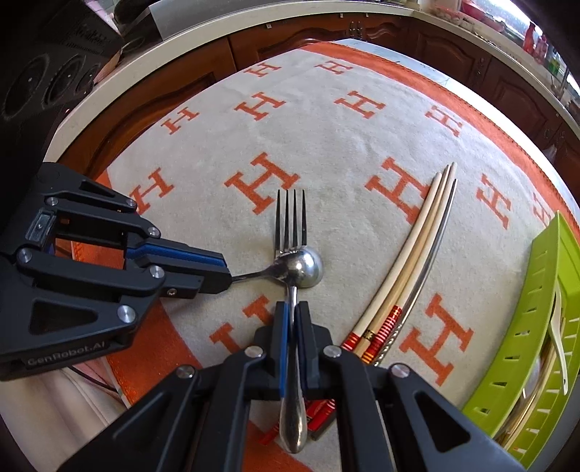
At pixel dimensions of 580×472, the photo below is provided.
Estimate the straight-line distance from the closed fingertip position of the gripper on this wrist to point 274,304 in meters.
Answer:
0.012

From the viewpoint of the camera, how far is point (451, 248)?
13.2 centimetres

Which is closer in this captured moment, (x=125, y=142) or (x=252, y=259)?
(x=252, y=259)

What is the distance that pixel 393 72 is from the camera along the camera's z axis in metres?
0.231

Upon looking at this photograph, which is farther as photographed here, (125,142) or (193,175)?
(125,142)

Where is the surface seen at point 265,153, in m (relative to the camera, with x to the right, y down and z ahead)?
(-0.022, -0.084, 0.179)

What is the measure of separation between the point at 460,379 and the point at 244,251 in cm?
17.8

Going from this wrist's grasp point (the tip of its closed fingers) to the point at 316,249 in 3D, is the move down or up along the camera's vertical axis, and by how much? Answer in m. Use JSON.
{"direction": "up", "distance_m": 0.037}

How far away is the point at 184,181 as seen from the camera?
0.179 meters

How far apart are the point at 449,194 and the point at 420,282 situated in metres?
0.084

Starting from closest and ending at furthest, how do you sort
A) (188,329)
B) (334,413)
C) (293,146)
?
(334,413) → (188,329) → (293,146)

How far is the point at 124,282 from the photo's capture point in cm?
6.8

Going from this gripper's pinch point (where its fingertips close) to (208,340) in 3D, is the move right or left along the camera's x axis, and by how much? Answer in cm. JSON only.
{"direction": "left", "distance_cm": 5.4}

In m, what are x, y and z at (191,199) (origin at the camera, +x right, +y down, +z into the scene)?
(-0.083, -0.043, 0.170)

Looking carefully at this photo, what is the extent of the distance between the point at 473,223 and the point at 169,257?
217 mm

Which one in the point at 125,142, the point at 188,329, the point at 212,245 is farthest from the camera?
the point at 125,142

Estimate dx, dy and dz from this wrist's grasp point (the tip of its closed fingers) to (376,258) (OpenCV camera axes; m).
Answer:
(0.054, -0.031, 0.008)

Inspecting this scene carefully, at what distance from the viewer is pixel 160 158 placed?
0.651 ft

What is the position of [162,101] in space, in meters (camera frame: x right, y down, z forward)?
(-0.231, -0.269, 0.283)

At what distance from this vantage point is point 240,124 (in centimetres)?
20.0

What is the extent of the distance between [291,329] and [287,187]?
0.102 meters

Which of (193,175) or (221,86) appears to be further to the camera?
(221,86)

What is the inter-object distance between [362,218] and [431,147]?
119 millimetres

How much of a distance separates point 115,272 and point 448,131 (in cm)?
30.6

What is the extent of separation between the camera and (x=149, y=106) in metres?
0.272

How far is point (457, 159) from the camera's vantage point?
0.529ft

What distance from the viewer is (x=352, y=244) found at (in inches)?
5.58
